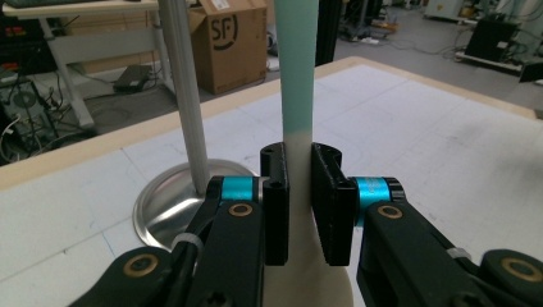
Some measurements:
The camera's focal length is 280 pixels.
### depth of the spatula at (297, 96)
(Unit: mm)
It's 93 millimetres away.

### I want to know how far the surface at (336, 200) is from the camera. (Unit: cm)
I'd estimate 7.7 centimetres.

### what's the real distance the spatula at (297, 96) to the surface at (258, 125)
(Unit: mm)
I get 362 millimetres.

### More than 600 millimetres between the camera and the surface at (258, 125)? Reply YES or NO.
NO.

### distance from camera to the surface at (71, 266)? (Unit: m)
Somewhere near 0.245 metres.

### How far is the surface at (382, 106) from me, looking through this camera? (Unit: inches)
I'd estimate 20.7 inches.

